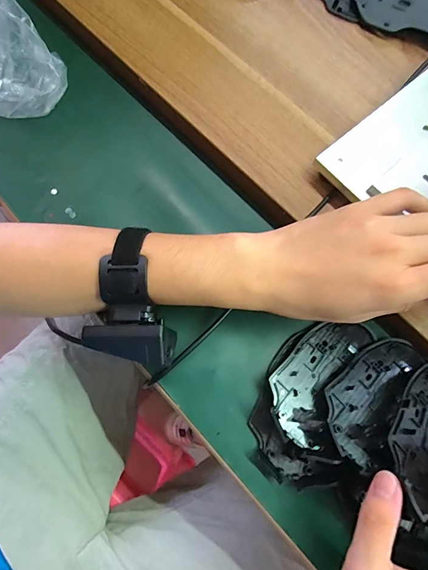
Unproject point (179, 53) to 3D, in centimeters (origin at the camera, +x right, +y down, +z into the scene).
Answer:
(-3.6, -23.8, 35.7)

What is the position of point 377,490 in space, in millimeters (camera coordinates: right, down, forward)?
(103, 131, 256)

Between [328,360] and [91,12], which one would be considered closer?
[328,360]

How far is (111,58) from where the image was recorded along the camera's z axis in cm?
38.3

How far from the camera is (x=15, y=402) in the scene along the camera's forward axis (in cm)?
41.6

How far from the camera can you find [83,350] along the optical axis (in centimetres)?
45.3

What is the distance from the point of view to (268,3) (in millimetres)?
391

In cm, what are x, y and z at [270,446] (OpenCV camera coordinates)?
(4.3, 12.6, 30.4)

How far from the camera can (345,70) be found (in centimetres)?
37.5

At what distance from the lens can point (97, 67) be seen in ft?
1.269

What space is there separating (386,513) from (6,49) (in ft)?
1.608

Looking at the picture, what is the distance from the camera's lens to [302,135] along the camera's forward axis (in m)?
0.348

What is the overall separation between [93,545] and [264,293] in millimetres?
359

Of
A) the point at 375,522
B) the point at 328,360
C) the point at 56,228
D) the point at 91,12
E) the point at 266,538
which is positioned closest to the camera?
the point at 375,522

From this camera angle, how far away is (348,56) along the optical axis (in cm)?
38.0

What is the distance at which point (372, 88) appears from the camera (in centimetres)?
37.5

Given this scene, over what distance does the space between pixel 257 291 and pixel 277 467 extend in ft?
0.478

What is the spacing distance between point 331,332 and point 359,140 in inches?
6.67

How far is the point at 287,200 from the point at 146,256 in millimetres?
147

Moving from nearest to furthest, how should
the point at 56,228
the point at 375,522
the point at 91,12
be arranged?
the point at 375,522 < the point at 56,228 < the point at 91,12

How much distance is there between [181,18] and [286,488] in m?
0.458

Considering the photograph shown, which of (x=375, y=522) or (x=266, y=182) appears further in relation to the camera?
(x=266, y=182)

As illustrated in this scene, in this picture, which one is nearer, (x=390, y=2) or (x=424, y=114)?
(x=424, y=114)
